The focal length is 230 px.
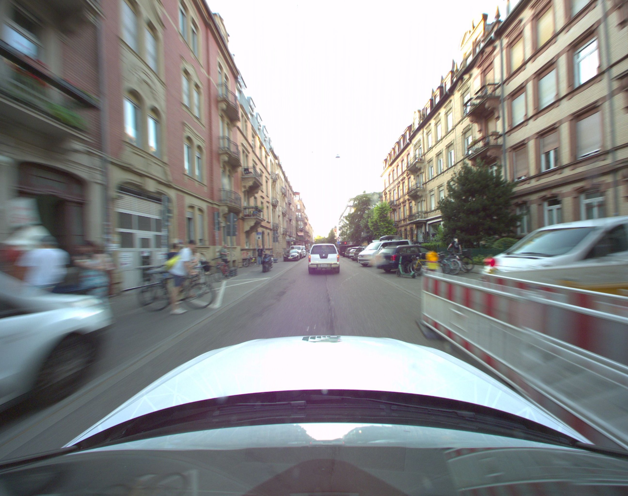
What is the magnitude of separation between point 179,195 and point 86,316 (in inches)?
401

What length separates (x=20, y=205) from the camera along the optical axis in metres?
4.90

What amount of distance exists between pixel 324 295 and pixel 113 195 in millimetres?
7565

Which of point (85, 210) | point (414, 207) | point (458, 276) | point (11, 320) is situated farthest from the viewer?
point (414, 207)

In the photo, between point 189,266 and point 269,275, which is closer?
point 189,266

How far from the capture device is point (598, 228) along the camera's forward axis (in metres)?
4.37

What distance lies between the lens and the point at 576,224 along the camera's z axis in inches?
217

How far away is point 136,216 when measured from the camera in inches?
354

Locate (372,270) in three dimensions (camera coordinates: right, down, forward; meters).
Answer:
(3.57, 1.52, 15.42)

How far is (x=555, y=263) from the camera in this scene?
16.3 feet

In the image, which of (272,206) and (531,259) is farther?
(272,206)

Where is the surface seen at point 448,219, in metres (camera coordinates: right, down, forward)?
(9.44, -1.92, 17.00)

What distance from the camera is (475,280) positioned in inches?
114

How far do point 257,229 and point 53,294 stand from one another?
76.4ft

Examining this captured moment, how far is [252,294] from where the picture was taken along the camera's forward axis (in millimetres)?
7904

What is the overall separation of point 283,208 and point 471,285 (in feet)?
137

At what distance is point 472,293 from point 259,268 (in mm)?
16508

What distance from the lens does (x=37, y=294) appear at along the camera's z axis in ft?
7.47

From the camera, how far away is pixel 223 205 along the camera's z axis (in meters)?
15.5

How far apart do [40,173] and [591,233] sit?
1298cm

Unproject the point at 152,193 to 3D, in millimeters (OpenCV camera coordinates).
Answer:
(-6951, -2218, 9856)

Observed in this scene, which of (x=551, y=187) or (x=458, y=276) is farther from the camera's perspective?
(x=551, y=187)

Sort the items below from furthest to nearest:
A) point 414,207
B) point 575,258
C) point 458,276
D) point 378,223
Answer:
point 378,223, point 414,207, point 575,258, point 458,276
